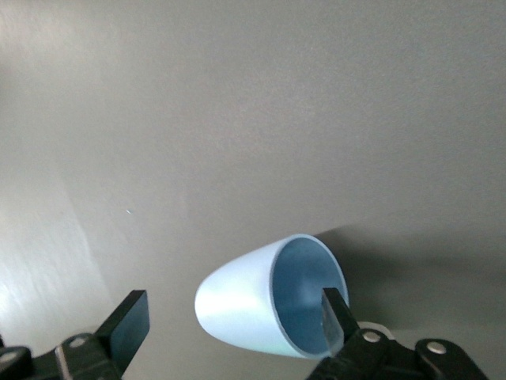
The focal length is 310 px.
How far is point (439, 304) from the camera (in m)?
0.194
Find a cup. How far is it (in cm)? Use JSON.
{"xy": [258, 304], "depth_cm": 18.1}
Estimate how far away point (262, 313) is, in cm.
17.8
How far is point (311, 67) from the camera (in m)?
0.207
